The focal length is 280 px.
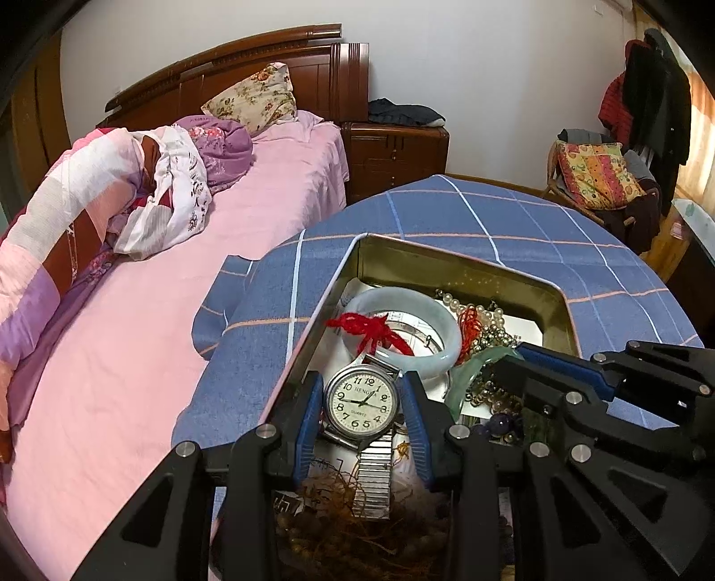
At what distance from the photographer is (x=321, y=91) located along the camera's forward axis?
1.062m

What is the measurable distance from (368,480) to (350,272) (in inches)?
4.83

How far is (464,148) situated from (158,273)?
1803 mm

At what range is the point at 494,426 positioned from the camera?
12.3 centimetres

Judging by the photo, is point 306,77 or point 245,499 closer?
point 245,499

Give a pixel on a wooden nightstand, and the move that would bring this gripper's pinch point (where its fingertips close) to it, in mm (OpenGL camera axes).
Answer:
(398, 151), offset (190, 817, -1073)

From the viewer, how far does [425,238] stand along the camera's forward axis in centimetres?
24.0

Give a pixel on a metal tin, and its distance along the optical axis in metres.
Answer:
(452,263), 0.172 metres

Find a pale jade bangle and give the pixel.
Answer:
(420, 321)

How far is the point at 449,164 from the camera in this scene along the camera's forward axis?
159.3cm

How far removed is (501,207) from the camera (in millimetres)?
292

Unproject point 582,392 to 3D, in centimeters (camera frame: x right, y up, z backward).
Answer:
(8.6, -3.2, -7.7)

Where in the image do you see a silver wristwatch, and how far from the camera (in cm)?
(361, 402), 11.8 cm

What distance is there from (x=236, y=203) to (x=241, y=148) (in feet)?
0.861

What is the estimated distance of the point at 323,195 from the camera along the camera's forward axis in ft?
2.601

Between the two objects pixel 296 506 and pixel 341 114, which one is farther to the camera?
pixel 341 114

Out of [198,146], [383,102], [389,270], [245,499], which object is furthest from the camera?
[383,102]

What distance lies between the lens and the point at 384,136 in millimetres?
1155

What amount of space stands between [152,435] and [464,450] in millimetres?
357

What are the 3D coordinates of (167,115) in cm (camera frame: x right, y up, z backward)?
(-115.6, 116.0, -102.6)

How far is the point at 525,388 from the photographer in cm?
9.8
